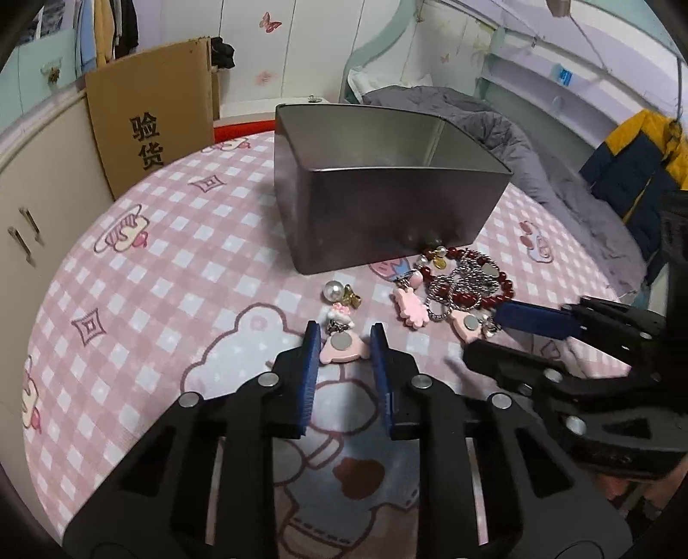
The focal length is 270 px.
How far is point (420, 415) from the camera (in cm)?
6.7
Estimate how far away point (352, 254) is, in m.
0.151
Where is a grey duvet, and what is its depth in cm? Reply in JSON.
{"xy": [541, 175], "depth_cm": 68.0}
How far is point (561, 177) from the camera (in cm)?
87.5
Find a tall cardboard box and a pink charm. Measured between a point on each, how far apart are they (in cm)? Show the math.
Tall cardboard box: at (151, 99), depth ≈ 54.9 cm
Pink charm: at (412, 309), depth ≈ 14.0 cm
Difference across the image ≈ 86.1 cm
Depth difference = 54.9 - 14.0 = 40.9 cm
Distance = sqrt(difference across the image^2 + depth difference^2) = sqrt(86.1^2 + 40.9^2) = 95.3 cm
